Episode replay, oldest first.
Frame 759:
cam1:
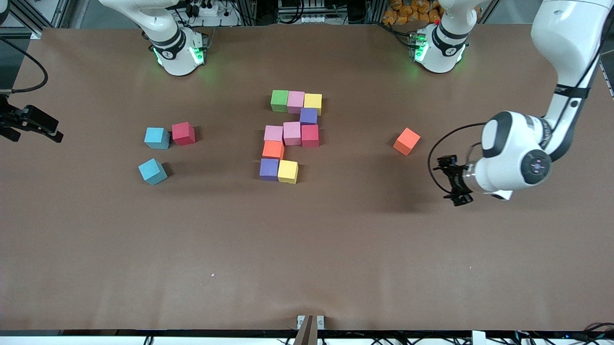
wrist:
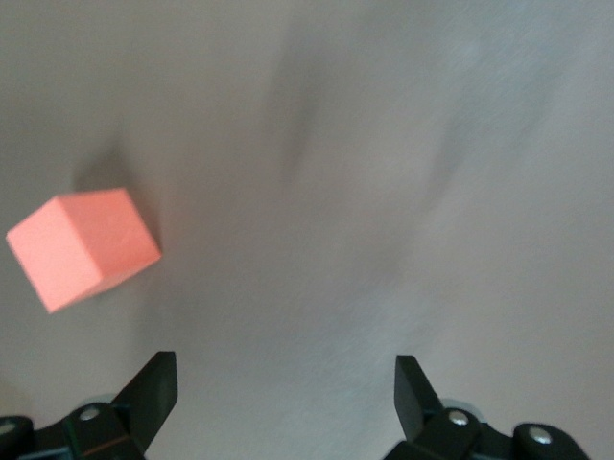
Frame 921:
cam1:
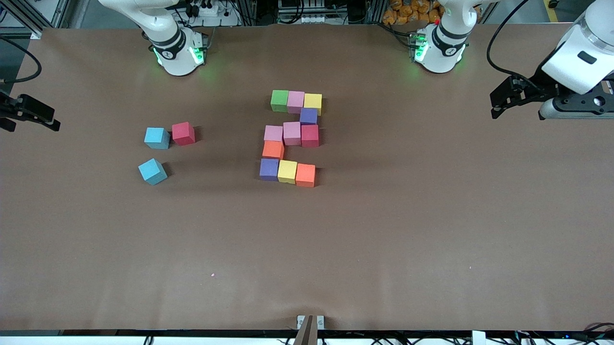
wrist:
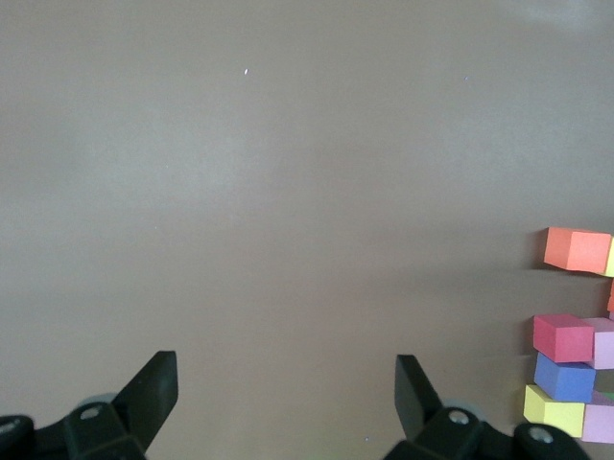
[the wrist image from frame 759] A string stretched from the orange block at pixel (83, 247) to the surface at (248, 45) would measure 171 millimetres.
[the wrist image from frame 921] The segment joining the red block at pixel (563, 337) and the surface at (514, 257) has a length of 146 millimetres.
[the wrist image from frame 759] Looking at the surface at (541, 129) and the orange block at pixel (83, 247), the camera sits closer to the surface at (541, 129).
